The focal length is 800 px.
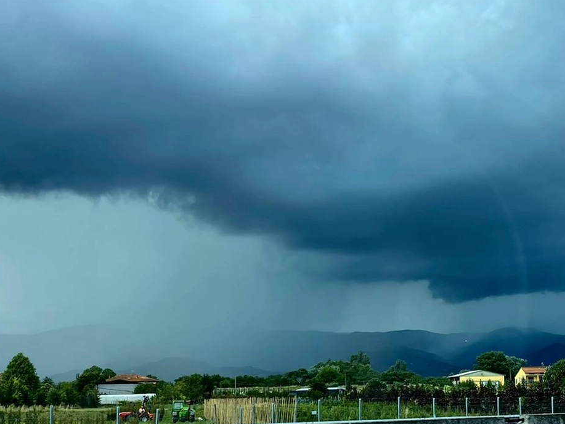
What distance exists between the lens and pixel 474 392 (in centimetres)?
5869

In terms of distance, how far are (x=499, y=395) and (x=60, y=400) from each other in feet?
145

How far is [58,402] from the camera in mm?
78064

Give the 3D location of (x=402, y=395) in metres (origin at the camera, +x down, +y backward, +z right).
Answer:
(13.73, -60.61, 8.91)

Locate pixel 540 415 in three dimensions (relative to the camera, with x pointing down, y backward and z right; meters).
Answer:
(2.21, -8.89, 2.81)

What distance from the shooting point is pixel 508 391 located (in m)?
59.2

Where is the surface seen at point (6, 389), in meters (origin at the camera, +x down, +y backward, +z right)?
(17.34, -77.87, -26.94)

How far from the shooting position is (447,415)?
46.3m

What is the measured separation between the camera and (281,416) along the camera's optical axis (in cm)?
3988

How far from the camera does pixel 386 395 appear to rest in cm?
6114

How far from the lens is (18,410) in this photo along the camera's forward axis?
4523 centimetres

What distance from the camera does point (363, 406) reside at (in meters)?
52.1

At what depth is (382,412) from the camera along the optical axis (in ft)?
150
